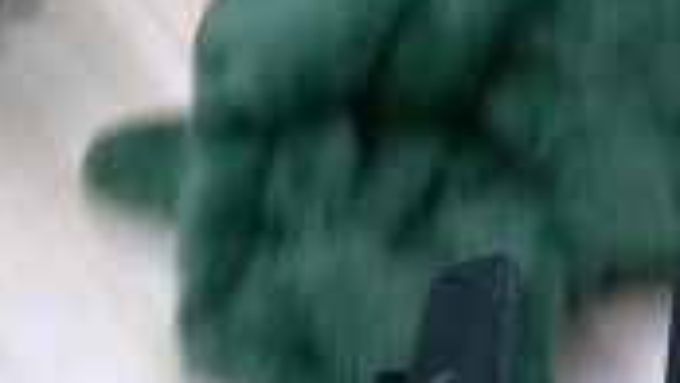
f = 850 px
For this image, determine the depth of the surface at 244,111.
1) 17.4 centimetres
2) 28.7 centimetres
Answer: 1) 17.4 centimetres
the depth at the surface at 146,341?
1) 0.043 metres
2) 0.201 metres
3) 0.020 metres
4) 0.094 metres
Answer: 2) 0.201 metres
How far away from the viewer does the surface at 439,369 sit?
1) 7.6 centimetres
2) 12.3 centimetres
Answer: 1) 7.6 centimetres
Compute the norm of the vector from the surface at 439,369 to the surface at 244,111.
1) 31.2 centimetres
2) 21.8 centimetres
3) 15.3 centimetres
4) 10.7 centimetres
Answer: 4) 10.7 centimetres
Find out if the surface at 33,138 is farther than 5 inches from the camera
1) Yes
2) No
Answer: 1) Yes
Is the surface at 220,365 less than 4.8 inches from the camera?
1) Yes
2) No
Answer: 2) No
